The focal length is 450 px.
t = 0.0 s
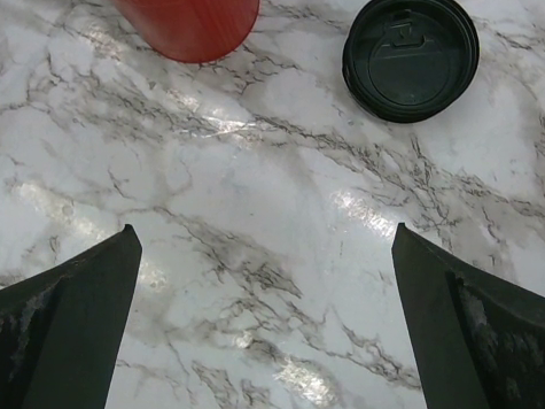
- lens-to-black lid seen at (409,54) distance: 32.2 centimeters
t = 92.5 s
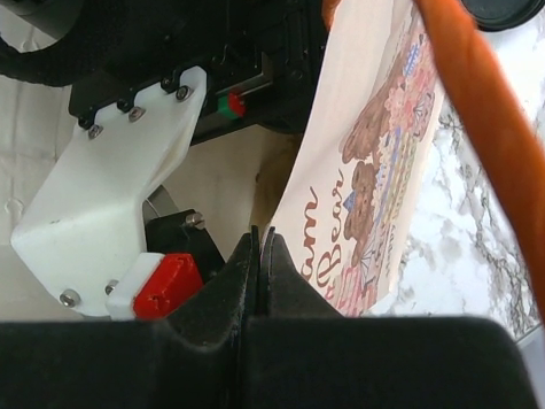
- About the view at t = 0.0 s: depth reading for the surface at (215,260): 36.3 centimeters
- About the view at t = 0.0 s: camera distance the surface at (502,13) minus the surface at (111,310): 22.3 centimeters
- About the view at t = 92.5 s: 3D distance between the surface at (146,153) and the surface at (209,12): 4.9 centimeters
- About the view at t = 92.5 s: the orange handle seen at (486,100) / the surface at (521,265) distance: 47.2 centimeters
